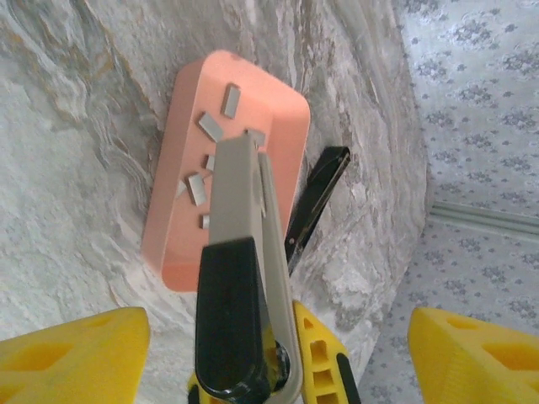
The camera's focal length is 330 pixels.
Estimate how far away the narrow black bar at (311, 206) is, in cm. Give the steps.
Actual size ≈ 3.1 cm
Edges: (298, 200), (321, 212)
Apparent size = √((321 - 298)² + (212 - 200)²) = 26 px
Distance = focal length · actual size / apparent size = 330 · 3.1 / 26 = 39.3 cm
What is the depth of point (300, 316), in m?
0.18
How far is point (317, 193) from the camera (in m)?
0.40
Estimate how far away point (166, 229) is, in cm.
22.8
